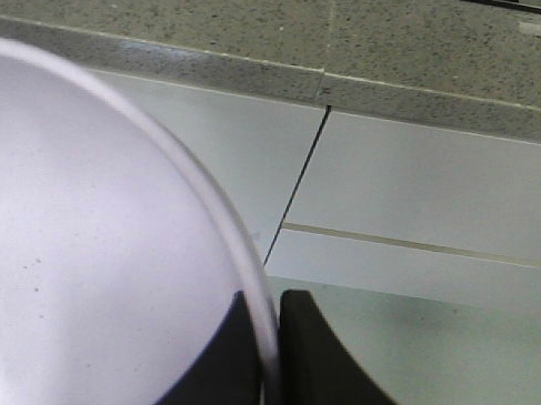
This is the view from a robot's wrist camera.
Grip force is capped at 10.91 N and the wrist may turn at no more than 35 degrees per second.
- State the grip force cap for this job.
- 10.91 N
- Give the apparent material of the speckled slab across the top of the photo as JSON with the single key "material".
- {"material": "granite"}
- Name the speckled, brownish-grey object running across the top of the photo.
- a countertop
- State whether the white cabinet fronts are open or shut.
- shut
- Next, the distance between the bowl seen at (64,280) and the spot at pixel (352,303).
- 1.059 meters
- Does the bowl seen at (64,280) lie beyond 0.37 meters of the camera?
- no
